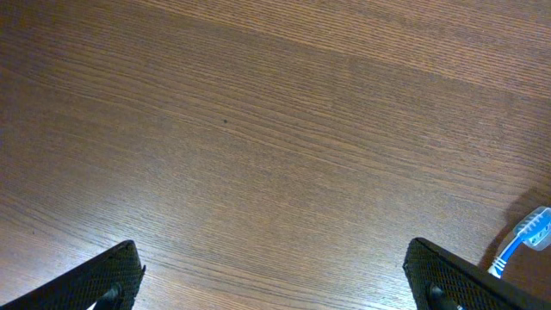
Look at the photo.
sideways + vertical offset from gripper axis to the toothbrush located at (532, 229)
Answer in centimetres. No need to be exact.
It's 23 centimetres to the right and 10 centimetres down in the gripper's frame.
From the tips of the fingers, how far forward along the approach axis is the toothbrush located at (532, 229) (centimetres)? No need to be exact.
About 13 centimetres, forward only.
